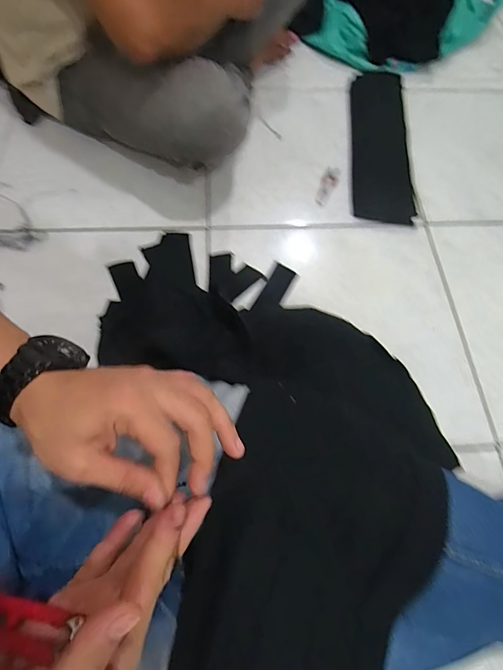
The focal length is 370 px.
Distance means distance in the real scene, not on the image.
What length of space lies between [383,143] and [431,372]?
46.4 centimetres

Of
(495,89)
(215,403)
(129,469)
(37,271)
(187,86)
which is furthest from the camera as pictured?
(495,89)

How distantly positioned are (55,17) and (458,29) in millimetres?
860

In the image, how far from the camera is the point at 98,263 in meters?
0.613

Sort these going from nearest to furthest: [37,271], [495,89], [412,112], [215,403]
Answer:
[215,403] < [37,271] < [412,112] < [495,89]

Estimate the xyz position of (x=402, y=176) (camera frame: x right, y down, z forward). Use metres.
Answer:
(0.285, -0.299, 0.704)

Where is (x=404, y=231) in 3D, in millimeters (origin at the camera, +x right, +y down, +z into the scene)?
(272, -185, 664)

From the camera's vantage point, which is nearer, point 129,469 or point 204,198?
point 129,469

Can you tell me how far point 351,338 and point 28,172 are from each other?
2.144 ft

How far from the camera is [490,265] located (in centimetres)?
64.5

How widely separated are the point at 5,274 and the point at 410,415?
636 mm

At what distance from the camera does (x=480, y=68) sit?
875 mm

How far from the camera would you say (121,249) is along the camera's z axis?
0.629 meters

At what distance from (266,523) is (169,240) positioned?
0.470 metres

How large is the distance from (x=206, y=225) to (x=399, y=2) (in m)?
0.747

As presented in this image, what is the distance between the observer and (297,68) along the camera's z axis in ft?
2.804

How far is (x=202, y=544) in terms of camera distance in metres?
0.363

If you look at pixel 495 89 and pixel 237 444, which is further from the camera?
pixel 495 89

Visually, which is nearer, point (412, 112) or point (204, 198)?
point (204, 198)

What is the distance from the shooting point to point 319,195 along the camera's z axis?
70.0cm

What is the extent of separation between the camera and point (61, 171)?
69.7 centimetres

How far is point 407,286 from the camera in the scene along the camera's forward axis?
0.618 metres

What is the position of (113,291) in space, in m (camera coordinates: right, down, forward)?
(-0.219, -0.069, 0.591)
